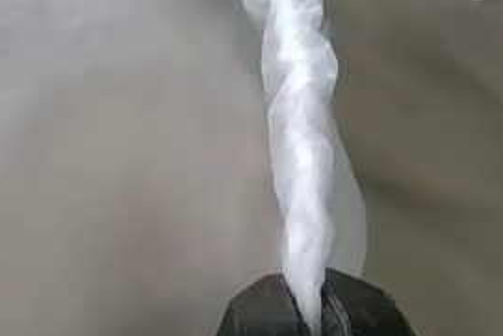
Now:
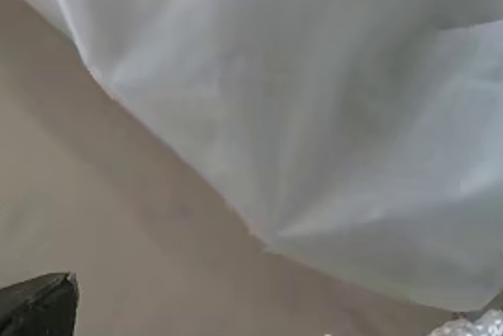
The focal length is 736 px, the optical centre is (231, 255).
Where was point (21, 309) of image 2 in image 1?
on the gripper
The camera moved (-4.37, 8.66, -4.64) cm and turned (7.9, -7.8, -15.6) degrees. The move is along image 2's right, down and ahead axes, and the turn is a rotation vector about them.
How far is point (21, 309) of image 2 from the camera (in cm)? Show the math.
In image 1: it moves with the camera, so can't triangulate
Estimated depth ≈ 8.5 cm
